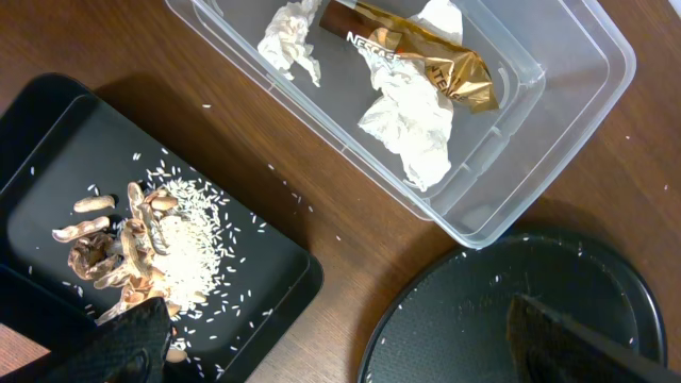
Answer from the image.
[INFO] viewer distance to the spot at (128, 85) (inches): 11.6
[INFO] nearer of the spot at (660, 294) and the spot at (167, 254): spot at (167, 254)
[INFO] range to the spot at (305, 188) (inches): 12.9
[INFO] Distance (the spot at (446, 295), the spot at (167, 254)) (inches): 10.9
[INFO] the spot at (117, 67) vs the spot at (446, 295) closest: spot at (117, 67)
[INFO] the spot at (120, 178) distance from viewpoint (inches): 11.8
